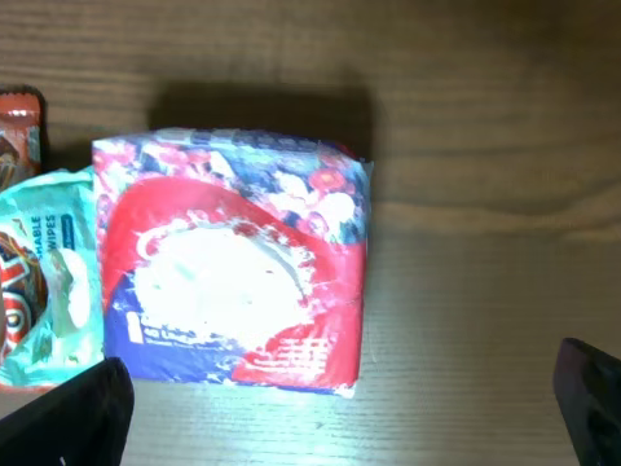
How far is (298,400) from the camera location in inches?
10.65

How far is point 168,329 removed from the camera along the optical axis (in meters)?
0.201

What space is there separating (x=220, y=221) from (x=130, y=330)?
0.072 meters

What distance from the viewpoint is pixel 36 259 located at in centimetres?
23.0

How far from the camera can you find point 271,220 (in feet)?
0.608

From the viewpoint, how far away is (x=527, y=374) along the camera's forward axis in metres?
0.258

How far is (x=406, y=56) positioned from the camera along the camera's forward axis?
0.220 metres

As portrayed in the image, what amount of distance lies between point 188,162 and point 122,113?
0.262 feet

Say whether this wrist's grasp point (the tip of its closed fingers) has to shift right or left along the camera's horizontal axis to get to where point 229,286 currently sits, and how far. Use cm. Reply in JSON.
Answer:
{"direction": "left", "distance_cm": 4.1}

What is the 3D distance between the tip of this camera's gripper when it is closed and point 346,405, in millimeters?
192

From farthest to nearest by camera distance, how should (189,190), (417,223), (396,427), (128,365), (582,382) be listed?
(396,427) → (417,223) → (128,365) → (189,190) → (582,382)

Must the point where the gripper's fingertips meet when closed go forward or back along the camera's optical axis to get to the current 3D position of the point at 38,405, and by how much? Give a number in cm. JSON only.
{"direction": "back", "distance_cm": 2.2}

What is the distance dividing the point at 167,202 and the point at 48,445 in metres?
0.127

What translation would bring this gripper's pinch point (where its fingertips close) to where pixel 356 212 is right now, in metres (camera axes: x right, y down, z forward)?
(0.016, -0.043, 0.091)

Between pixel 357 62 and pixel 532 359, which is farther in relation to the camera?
pixel 532 359

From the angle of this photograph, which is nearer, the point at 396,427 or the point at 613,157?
the point at 613,157

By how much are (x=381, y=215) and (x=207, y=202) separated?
102 millimetres

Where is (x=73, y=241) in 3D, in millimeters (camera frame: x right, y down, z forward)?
(-117, 4, 213)

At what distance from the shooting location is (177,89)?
23.1 cm

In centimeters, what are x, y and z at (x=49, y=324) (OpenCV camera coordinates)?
(-13.4, 4.7, 22.2)

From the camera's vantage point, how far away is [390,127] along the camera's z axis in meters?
0.229

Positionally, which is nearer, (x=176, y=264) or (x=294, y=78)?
(x=176, y=264)

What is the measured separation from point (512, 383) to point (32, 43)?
342 mm

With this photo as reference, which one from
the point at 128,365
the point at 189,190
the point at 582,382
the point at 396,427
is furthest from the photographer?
the point at 396,427

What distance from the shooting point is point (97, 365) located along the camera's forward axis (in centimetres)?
8.8

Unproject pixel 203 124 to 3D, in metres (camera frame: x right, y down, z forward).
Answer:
(-0.059, -0.060, 0.235)
